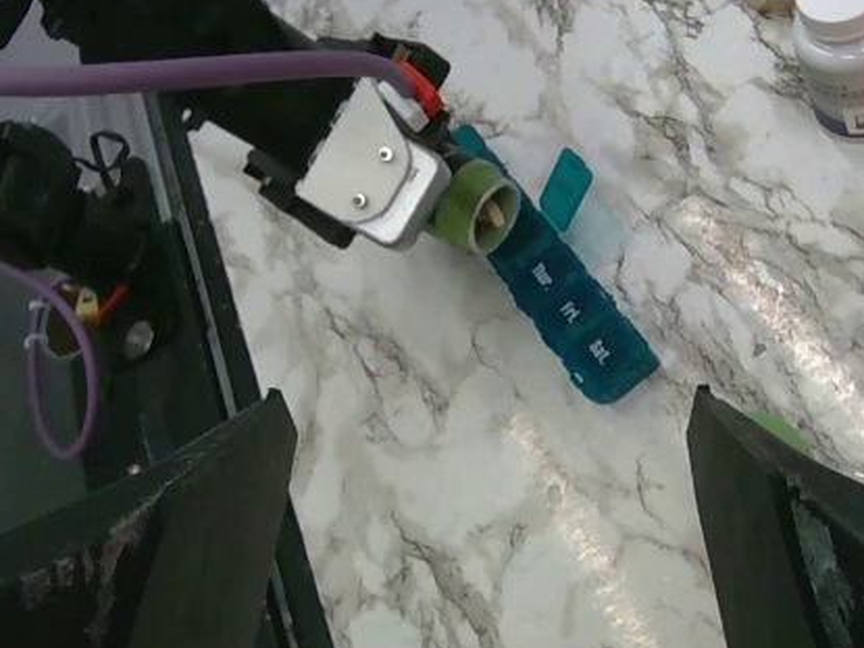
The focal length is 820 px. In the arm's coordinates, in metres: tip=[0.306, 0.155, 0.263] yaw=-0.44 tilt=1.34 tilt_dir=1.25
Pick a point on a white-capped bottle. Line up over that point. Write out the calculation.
White-capped bottle: pixel (856, 48)
Where the gripper would land: (764, 581)
Gap right in the image ~ 0.081 m
Gap up in the image ~ 0.202 m
Image right, in the arm's axes = (cos(yaw), sin(yaw)) = (cos(-0.44), sin(-0.44)) = (0.905, -0.426)
Image up, in the arm's axes = (-sin(yaw), cos(yaw)) = (0.426, 0.905)
Move = gap right * image right + gap up * image up = 0.081 * (0.905, -0.426) + 0.202 * (0.426, 0.905) = (0.159, 0.148) m
New position = tip + move = (0.306, 0.155) + (0.159, 0.148) = (0.465, 0.303) m
Distance to move = sqrt(0.159**2 + 0.148**2) = 0.217 m
Lined up before moving (within 0.02 m)? 0.217 >= 0.02, so no
